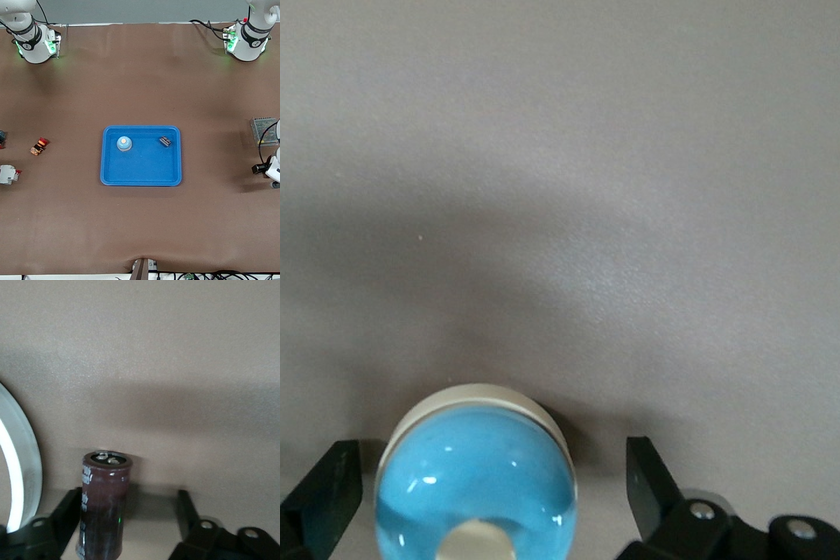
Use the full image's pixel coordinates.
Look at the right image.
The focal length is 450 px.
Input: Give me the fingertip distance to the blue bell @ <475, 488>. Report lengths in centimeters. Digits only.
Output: 5
